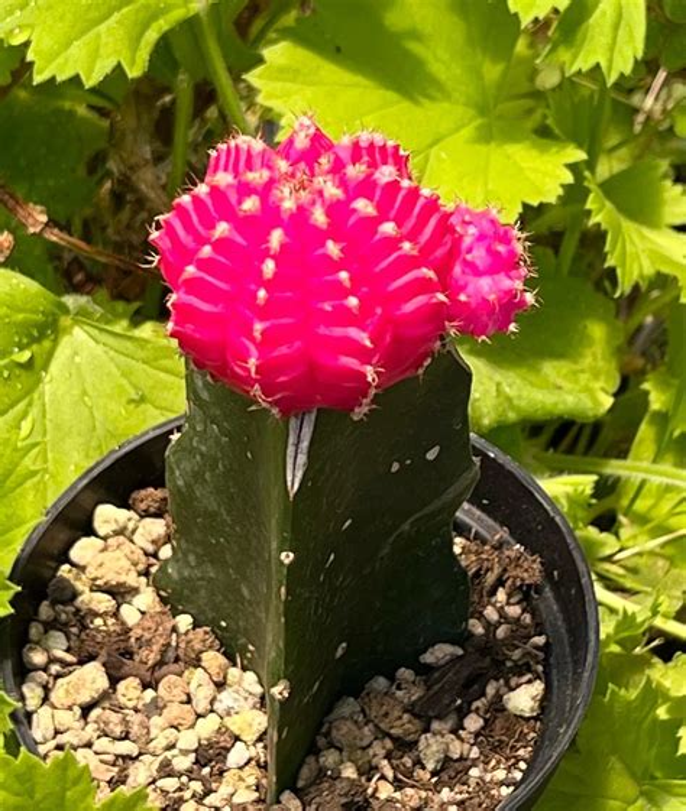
The camera depth at the ribbed green rootstock at <320, 539> is 30.0 cm.
Width-wise, the ribbed green rootstock at <320, 539> comes in at 4.7 cm.
Between the plant stem in background at <181, 130> and the small stone at <80, 687>, the more distant from the lens is the plant stem in background.
